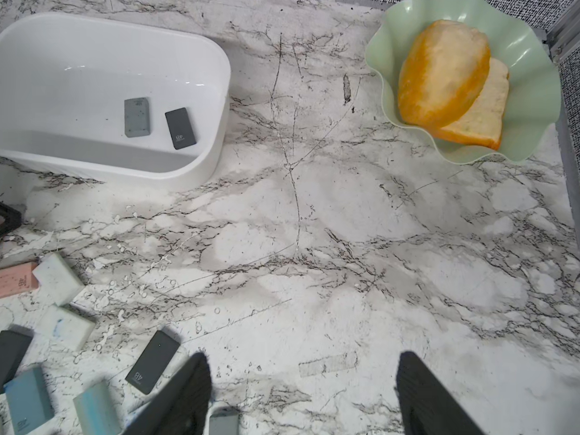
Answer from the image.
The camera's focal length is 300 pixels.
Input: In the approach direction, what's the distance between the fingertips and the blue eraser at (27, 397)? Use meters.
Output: 0.10 meters.
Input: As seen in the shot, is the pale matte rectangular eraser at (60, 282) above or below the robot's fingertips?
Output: In the shot, the pale matte rectangular eraser at (60, 282) is above the robot's fingertips.
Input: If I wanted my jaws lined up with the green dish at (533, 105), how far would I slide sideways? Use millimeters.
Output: About 265 millimeters to the right.
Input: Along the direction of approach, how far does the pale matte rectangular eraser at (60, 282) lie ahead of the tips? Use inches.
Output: Looks like 7 inches.
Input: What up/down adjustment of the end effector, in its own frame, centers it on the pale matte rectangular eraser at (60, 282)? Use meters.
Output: It's 0.11 meters down.
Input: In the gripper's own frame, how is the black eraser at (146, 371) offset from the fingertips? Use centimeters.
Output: Go 15 centimeters to the left, 16 centimeters down and 12 centimeters forward.
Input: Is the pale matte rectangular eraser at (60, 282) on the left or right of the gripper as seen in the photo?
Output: Left for the pale matte rectangular eraser at (60, 282).
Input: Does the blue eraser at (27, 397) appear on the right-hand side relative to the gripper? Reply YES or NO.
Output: NO
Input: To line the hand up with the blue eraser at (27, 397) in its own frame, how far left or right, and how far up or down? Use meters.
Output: The sideways and vertical offset from the gripper's axis to the blue eraser at (27, 397) is 0.24 meters to the left and 0.17 meters down.
